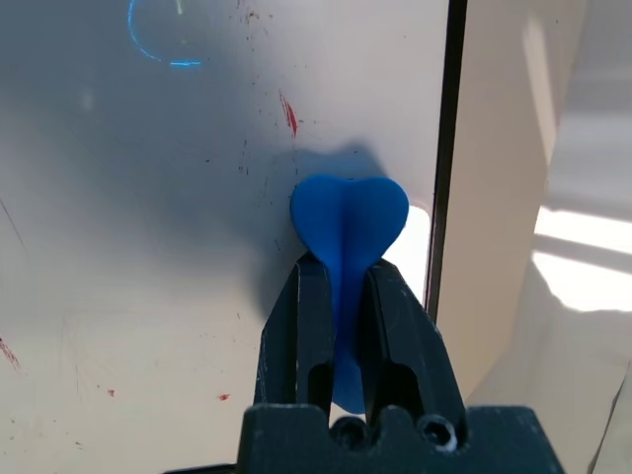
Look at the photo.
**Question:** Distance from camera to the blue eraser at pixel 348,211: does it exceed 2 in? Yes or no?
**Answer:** yes

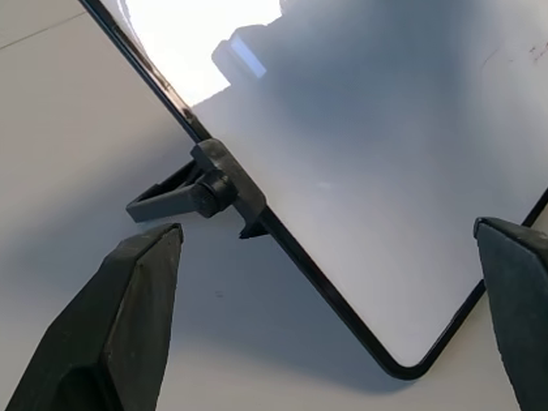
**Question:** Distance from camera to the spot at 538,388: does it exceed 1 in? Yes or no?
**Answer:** yes

